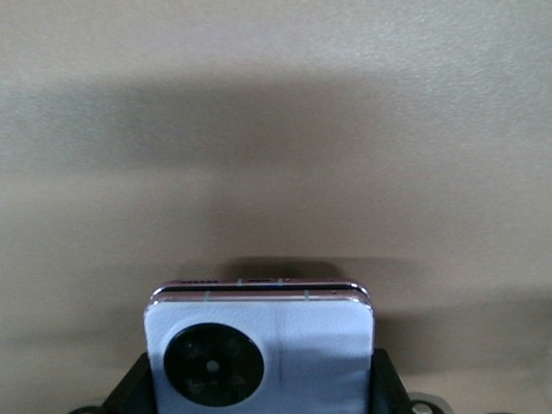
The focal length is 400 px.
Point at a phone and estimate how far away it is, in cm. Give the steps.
Pixel: (260, 359)
Edge pixels: (151, 370), (369, 370)
Span in the image = 369 − 151 = 218 px
Actual span ≈ 7.0 cm
Distance = focal length × actual span ÷ span in the image = 400 × 7.0 ÷ 218 = 12.8 cm
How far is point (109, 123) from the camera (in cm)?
14.0
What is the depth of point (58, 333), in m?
0.167
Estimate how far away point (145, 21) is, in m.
0.129
